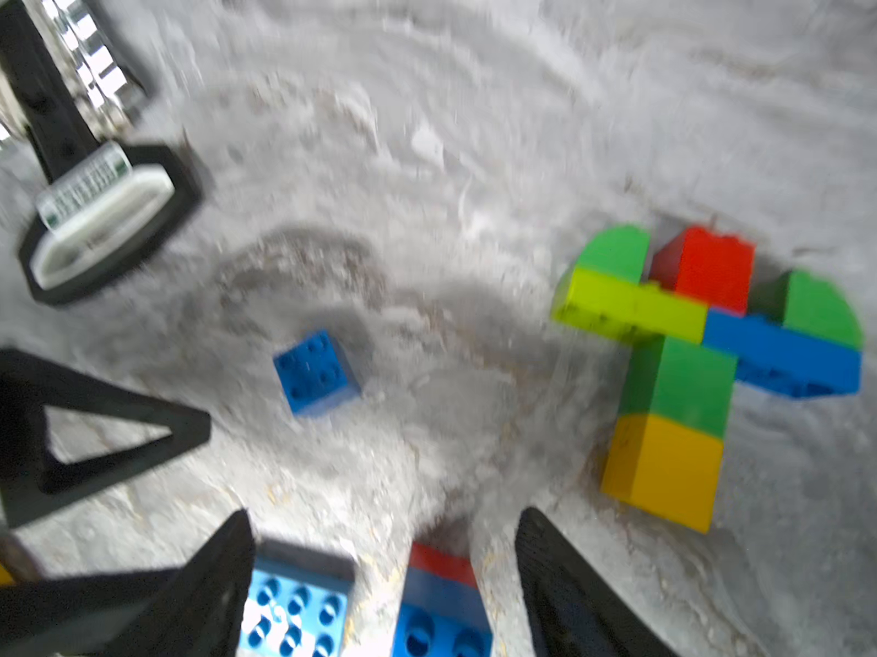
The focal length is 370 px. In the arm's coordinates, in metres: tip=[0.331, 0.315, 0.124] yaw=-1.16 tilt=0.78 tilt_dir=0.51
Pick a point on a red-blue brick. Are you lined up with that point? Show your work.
Red-blue brick: at (438, 606)
Where the gripper would land, going straight down: (409, 490)
Error right in the image ~ 0.013 m
Error up in the image ~ -0.030 m
Image right, in the arm's axes = (cos(yaw), sin(yaw)) = (cos(-1.16), sin(-1.16)) = (0.399, -0.917)
Image up, in the arm's axes = (-sin(yaw), cos(yaw)) = (0.917, 0.399)
Move = error right * image right + error up * image up = 0.013 * (0.399, -0.917) + (-0.030) * (0.917, 0.399) = (-0.022, -0.024) m
Goal = tip + move = (0.331, 0.315) + (-0.022, -0.024) = (0.309, 0.291) m
Distance to move = sqrt((-0.022)**2 + (-0.024)**2) = 0.033 m
Lined up (within 0.02 m)? 0.033 >= 0.02, so no
